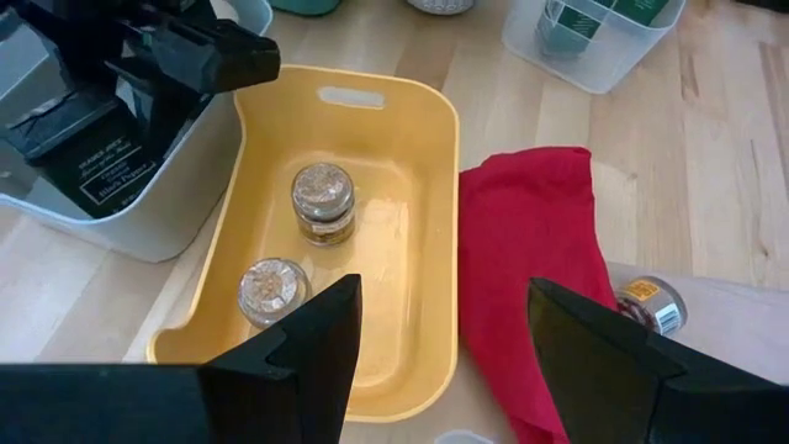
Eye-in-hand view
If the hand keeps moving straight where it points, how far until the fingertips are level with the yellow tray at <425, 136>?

About 0.193 metres along the axis.

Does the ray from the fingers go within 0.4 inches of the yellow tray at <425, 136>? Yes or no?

no

